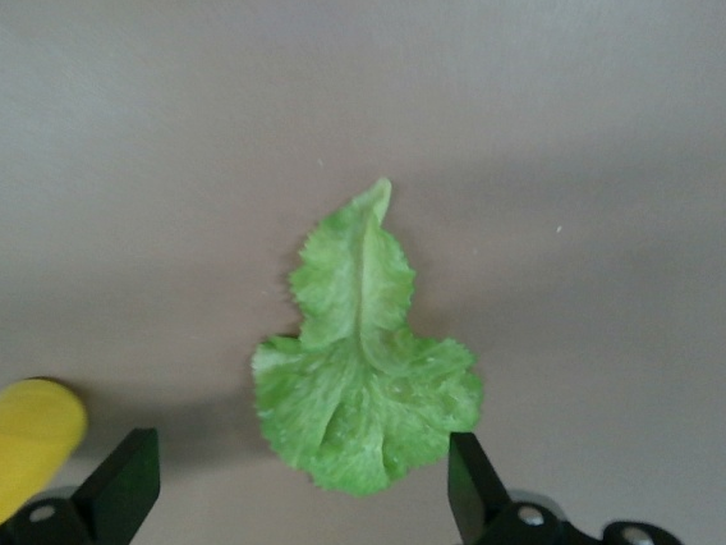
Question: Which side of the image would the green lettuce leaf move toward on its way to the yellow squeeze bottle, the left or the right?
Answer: Left

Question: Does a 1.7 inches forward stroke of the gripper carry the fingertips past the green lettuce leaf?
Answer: No

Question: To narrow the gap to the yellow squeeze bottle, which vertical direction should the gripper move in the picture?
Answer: Down

